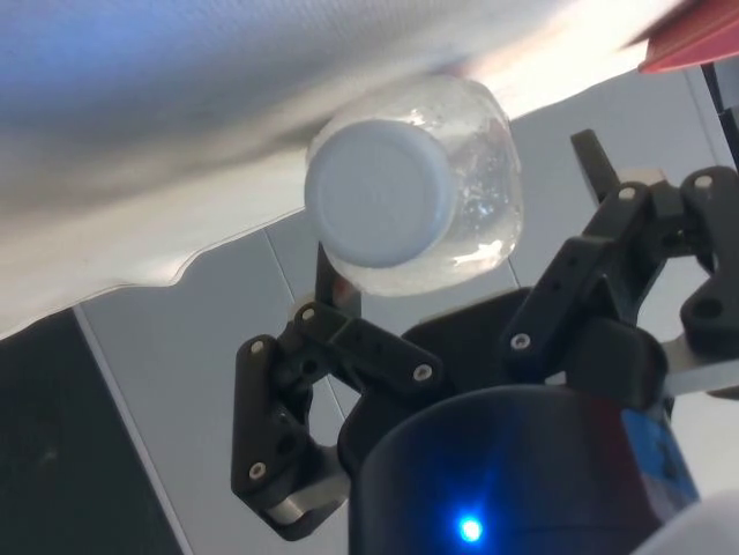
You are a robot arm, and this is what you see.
Who is nearer to the camera, the spot at pixel 709,87 or the spot at pixel 256,286?
the spot at pixel 709,87

Compute the depth of the spot at pixel 124,451 in camera coordinates.
roughly 1.27m

Is the spot at pixel 703,147 out past 2m from the camera? Yes or no?
no

Checking: how far is the spot at pixel 256,286 from the spot at pixel 709,87?
roughly 0.76m

Say which is nearer to the lens: the spot at pixel 441,30 or the spot at pixel 224,253.
the spot at pixel 441,30

What is the true 3D distance from the spot at pixel 441,30 to the spot at pixel 703,147?
roughly 1.00m

Guess how far the spot at pixel 99,397 is from the lens.
roughly 1.26m

If I drew a straight line from the spot at pixel 224,253 to the spot at pixel 99,397, how long would it be?
roughly 0.34m

